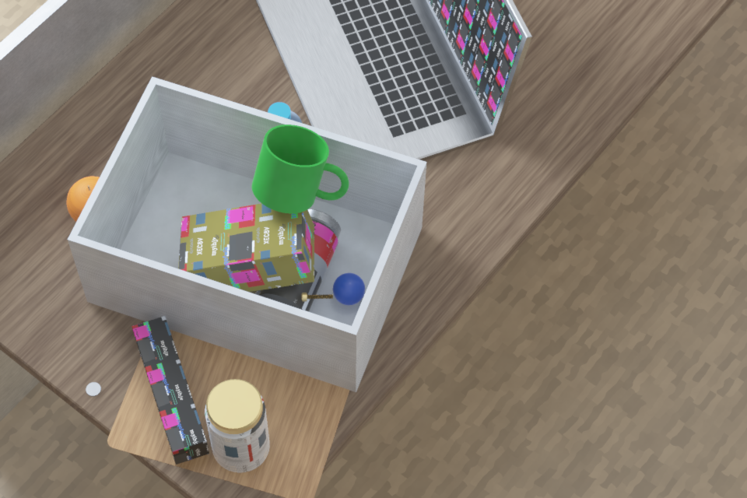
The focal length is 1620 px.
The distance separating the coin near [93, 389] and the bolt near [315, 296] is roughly 1.0 ft.
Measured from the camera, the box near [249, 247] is 6.7 ft away.
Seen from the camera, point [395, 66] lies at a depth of 7.6 ft.
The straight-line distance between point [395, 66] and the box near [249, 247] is 1.4 ft.
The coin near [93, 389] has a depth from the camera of 6.8 ft.
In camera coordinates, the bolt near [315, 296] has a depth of 6.8 ft.
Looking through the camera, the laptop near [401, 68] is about 7.6 ft away.
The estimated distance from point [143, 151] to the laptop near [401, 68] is 1.3 ft.
